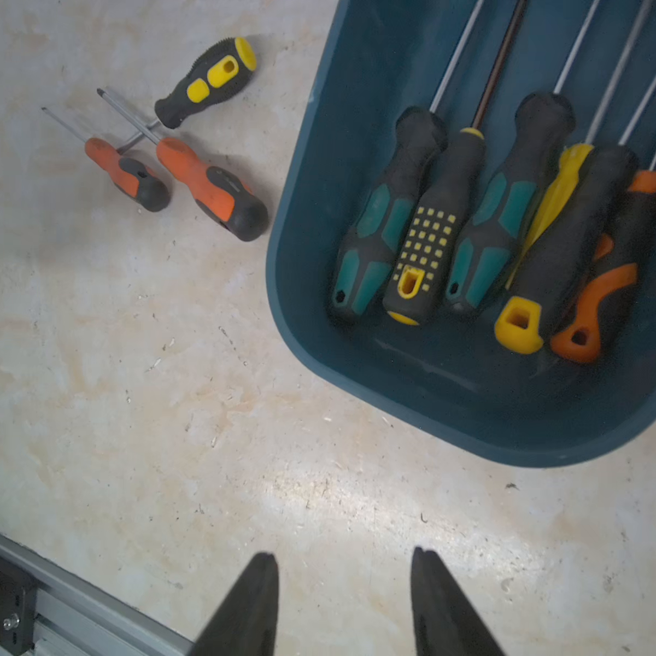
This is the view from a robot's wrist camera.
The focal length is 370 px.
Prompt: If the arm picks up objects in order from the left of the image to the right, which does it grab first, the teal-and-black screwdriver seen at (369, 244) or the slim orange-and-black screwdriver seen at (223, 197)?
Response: the slim orange-and-black screwdriver

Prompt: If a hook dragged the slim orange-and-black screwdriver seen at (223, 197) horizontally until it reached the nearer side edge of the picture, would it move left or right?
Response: left

